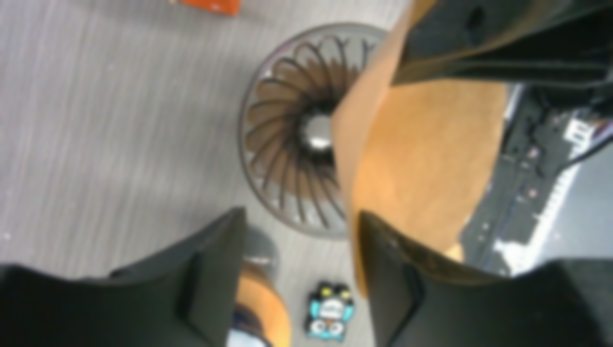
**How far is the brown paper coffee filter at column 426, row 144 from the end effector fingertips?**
about 6.7 cm

